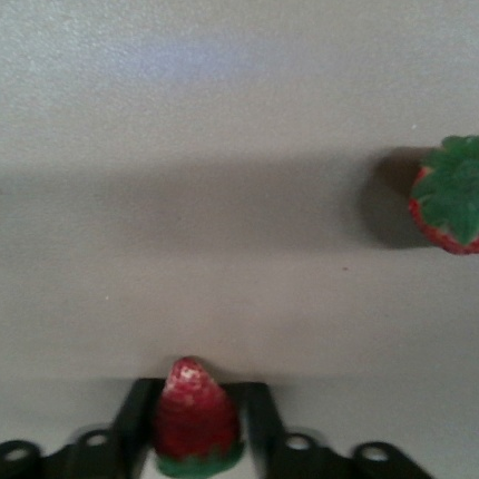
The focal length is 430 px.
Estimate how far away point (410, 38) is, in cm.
11.8
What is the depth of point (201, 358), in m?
0.15
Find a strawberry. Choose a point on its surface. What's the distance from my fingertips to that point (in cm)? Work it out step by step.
Where the fingertips would meet: at (205, 407), depth ≈ 16.4 cm
Strawberry: at (477, 192), depth ≈ 10.5 cm
Forward = object depth - fingertip depth = 10.5 - 16.4 = -5.9 cm
Right of the fingertips ≈ 7.0 cm
Down from the fingertips ≈ -7.4 cm
Distance = √(forward² + right² + down²) = √((-5.9)² + 7.0² + (-7.4)²) = 11.8 cm
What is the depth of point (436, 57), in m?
0.12
